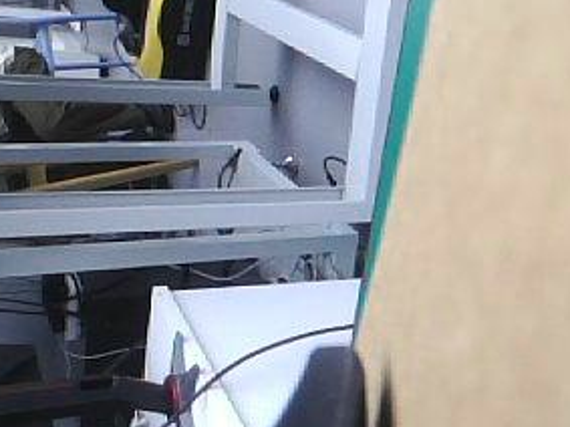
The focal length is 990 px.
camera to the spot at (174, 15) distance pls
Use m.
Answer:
About 3.266m from the camera.
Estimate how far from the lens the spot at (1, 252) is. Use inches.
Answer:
The spot at (1, 252) sits about 72.9in away.
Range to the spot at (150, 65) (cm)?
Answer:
Maybe 334.5cm.
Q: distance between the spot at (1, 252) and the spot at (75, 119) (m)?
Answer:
Best guess: 1.635m.
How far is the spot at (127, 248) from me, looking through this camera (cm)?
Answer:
I'd estimate 193.8cm.
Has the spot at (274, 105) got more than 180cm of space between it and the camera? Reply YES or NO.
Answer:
YES.
